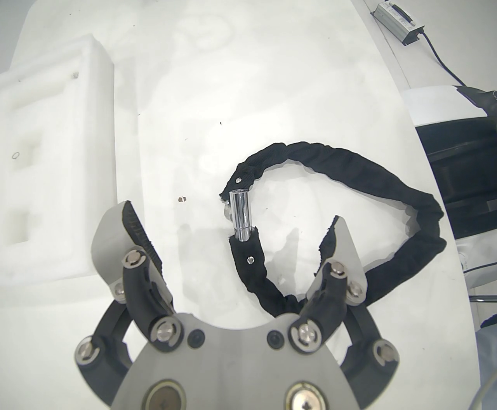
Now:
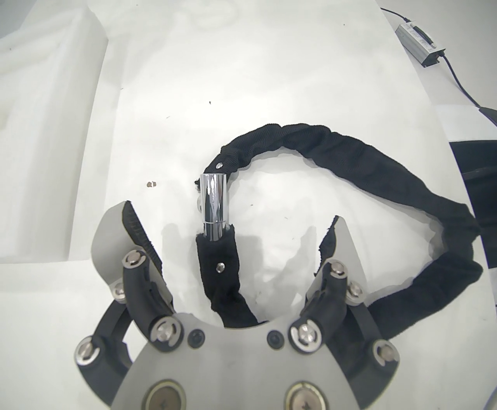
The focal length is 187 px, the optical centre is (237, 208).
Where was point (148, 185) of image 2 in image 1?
[179, 200]
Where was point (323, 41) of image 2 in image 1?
[311, 56]
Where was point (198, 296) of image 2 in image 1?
[233, 282]
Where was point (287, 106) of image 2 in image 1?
[286, 122]
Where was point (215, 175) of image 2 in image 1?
[240, 192]
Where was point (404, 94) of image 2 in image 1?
[382, 102]
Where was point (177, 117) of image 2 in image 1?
[194, 138]
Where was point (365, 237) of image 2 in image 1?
[357, 225]
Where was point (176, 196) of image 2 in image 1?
[204, 207]
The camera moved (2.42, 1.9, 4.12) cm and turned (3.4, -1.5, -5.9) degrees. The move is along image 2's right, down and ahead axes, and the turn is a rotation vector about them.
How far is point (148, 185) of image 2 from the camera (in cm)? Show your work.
In image 1: (179, 200)
Lens distortion: small
Without the rotation = (179, 200) rotated by (-3.4, 1.5, 5.9) degrees = (185, 205)
Parallax in x = 185 - 148 = 37 px
Pixels from centre = 185 - 237 = -52 px
Depth = (focal length * move right - pixels from centre * move ahead) / parallax = (187 * 2.42 - (-52) * 4.12) / 37 = (452.54 - (-214.24)) / 37 = 666.78 / 37 = 18.0 cm
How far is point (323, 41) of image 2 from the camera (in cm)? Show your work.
In image 1: (311, 56)
Lens distortion: too large to triangulate
Depth ~ 20.5 cm
